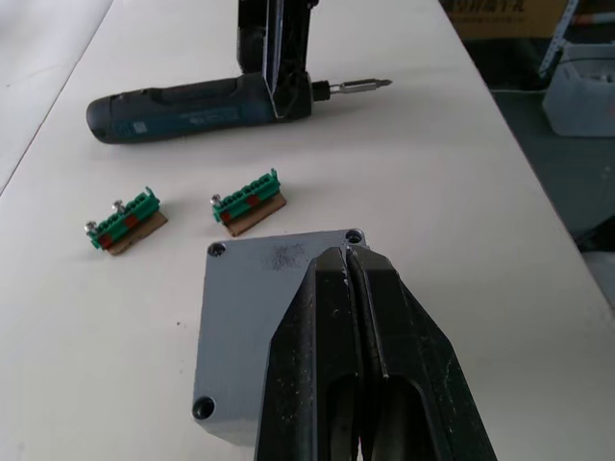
From the viewpoint of this photo, the spot at pixel [161, 206] is 0.266 m away.
The photo places the spot at pixel [118, 134] at a depth of 0.288 m.
Of the two, the spot at pixel [461, 98] and the spot at pixel [440, 358], the one nearest the camera is the spot at pixel [440, 358].
The depth of the spot at pixel [353, 300] is 0.071 m.
From the camera's viewpoint, the farther of the spot at pixel [49, 146] and the spot at pixel [209, 265] is the spot at pixel [49, 146].
Taking depth into account, the spot at pixel [49, 146] and the spot at pixel [353, 300] are 0.343 m apart.
